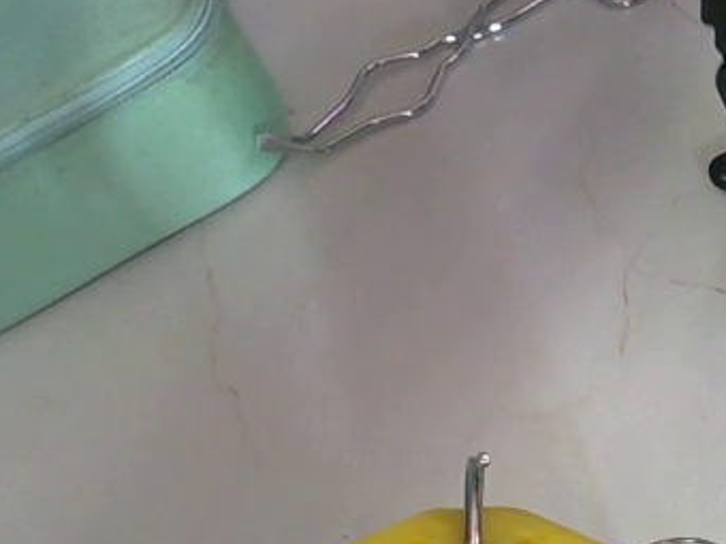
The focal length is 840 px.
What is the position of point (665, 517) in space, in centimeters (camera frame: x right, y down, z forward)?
(9.4, 7.7, 25.5)

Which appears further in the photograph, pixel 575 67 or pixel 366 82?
pixel 366 82

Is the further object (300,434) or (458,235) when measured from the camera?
(458,235)

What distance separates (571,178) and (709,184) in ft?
0.185

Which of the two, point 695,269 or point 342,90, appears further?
point 342,90

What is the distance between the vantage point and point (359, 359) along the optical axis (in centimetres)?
32.5

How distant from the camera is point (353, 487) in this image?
0.295 metres

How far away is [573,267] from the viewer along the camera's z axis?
1.047 ft

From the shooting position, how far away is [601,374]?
290 millimetres

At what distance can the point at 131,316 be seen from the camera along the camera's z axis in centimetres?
37.4

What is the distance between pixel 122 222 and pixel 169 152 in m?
0.038

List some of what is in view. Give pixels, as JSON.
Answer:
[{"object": "thin silvery keyring", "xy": [475, 506]}, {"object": "bent silvery wire", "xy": [428, 80]}]

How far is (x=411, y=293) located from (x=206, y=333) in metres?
0.087

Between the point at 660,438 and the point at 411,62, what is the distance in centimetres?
23.0

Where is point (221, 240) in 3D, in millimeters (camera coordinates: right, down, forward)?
(-63, -15, 385)

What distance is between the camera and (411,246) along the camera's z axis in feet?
1.149

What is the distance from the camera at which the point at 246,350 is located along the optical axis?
344mm

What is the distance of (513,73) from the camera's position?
393 mm
